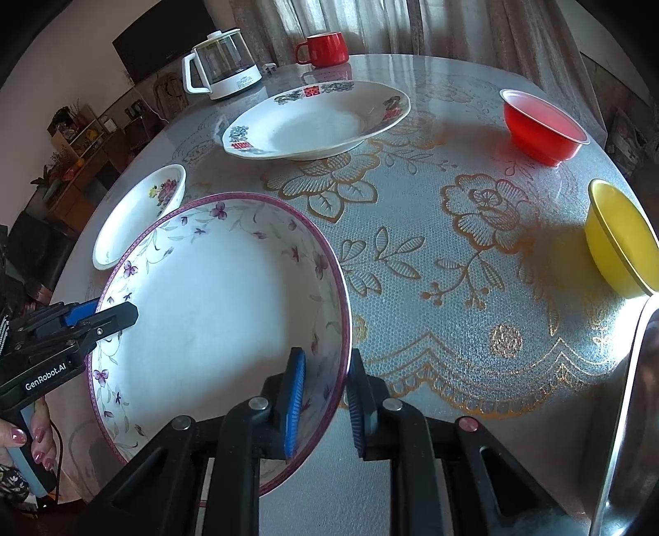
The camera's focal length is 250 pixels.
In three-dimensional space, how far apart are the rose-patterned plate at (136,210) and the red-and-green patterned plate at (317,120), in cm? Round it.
26 cm
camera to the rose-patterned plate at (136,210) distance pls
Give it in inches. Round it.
10 in
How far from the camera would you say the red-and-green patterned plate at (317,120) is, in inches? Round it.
10 in
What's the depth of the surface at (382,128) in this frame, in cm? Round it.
17 cm
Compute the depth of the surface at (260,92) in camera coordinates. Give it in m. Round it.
0.39 m
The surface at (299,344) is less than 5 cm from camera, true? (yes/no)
No
